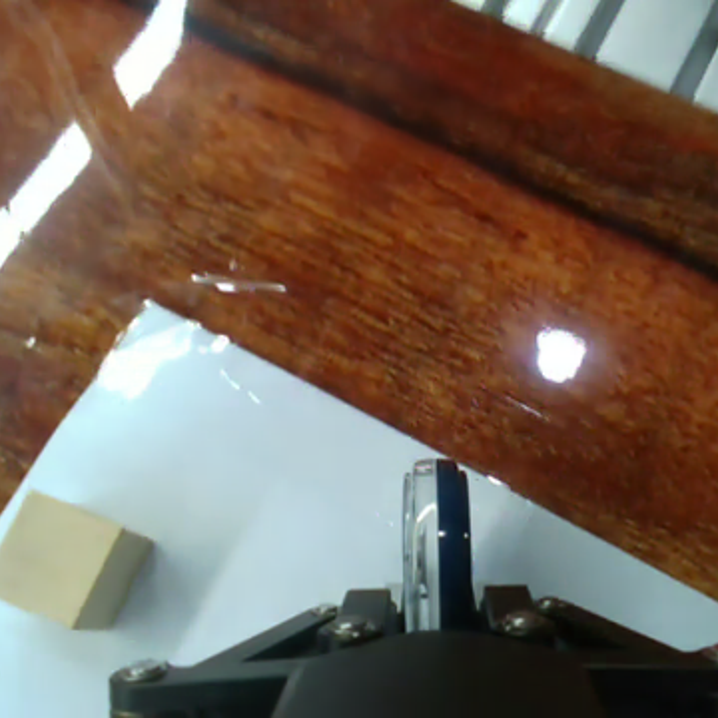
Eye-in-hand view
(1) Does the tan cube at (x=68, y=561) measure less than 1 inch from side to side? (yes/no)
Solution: no
